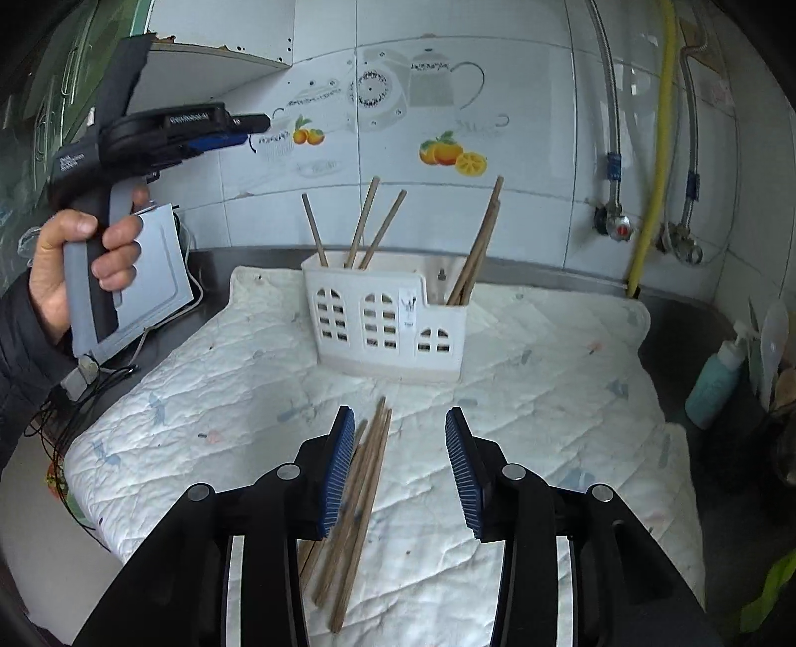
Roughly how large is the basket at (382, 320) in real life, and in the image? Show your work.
Real span ≈ 18.5 cm
Edges: (310, 311), (465, 320)
Span in the image = √((465 − 310)² + (320 − 311)²) = 155 px
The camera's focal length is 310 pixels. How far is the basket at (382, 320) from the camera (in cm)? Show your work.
Distance = focal length × real span ÷ span in the image = 310 × 18.5 ÷ 155 = 37.0 cm
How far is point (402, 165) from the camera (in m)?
0.413
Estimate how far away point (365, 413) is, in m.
0.333
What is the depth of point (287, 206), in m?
0.504
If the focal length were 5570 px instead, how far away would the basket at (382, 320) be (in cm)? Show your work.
Distance = focal length × real span ÷ span in the image = 5570 × 18.5 ÷ 155 = 664.8 cm
